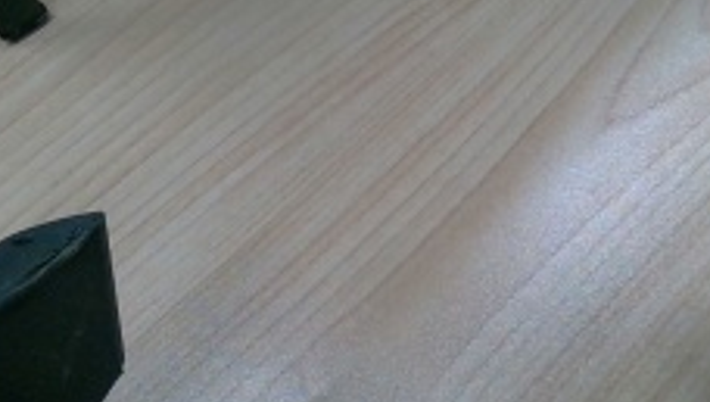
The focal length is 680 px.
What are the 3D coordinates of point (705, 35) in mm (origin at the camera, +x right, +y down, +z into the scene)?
(93, -44, 176)

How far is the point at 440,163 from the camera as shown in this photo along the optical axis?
0.173 metres

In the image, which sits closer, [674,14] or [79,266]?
[79,266]

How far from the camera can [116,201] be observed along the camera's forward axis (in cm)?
19.3

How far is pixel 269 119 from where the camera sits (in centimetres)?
19.7

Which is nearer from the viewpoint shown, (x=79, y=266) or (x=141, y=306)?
(x=79, y=266)

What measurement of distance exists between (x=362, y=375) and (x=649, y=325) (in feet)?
0.199

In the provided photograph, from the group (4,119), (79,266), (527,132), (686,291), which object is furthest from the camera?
(4,119)

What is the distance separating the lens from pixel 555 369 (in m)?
0.137

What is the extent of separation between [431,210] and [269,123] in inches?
2.29

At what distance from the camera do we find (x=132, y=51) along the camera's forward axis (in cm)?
23.2

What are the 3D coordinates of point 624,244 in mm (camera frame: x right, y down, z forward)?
(60, 10, 149)

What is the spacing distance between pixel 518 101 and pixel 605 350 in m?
0.071

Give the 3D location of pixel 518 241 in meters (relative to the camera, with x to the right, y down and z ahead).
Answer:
(0.038, 0.009, 0.156)

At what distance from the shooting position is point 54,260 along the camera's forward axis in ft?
0.260

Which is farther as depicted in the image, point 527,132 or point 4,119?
point 4,119

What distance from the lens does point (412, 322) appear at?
15.1 cm

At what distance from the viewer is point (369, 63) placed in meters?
0.200

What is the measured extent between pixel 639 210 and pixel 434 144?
53mm

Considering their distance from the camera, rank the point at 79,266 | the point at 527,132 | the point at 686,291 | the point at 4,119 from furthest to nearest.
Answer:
the point at 4,119 > the point at 527,132 > the point at 686,291 > the point at 79,266

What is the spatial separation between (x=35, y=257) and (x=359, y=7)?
0.515ft

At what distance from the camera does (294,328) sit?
157mm

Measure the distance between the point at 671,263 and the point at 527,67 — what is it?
6.8 centimetres
